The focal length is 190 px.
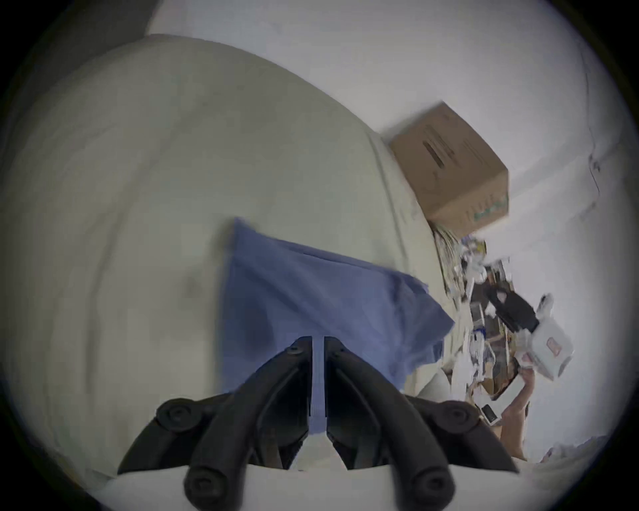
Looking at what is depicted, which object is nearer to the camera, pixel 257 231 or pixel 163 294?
pixel 163 294

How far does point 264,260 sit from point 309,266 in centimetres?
5.5

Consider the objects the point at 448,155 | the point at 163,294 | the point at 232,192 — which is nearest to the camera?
the point at 163,294

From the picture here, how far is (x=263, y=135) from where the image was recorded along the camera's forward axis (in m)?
0.260

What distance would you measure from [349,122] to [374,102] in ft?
1.186

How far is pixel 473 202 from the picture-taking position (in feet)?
2.283

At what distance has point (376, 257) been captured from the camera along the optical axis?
330mm

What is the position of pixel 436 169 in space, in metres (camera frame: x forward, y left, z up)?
(0.782, -0.596, 0.444)

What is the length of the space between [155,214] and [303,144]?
0.292 metres

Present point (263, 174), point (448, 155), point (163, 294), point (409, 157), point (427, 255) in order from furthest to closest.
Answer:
point (409, 157)
point (448, 155)
point (427, 255)
point (263, 174)
point (163, 294)

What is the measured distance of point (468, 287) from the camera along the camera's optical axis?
0.760 m

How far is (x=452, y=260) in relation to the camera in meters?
0.714

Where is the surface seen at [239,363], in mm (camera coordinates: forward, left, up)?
(131, 67, -89)

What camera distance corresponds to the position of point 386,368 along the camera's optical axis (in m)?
0.241

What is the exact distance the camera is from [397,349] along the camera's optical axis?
26.9 cm

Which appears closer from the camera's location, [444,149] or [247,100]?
[247,100]

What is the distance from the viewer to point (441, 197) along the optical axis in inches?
29.72

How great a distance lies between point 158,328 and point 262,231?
0.138 metres

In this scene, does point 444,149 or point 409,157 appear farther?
point 409,157

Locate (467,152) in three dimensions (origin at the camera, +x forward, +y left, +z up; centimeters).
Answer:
(64.6, -71.9, 50.8)

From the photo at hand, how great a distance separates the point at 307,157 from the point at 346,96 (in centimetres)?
79.4

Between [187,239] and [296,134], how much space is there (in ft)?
0.995

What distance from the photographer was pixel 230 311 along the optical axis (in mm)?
145
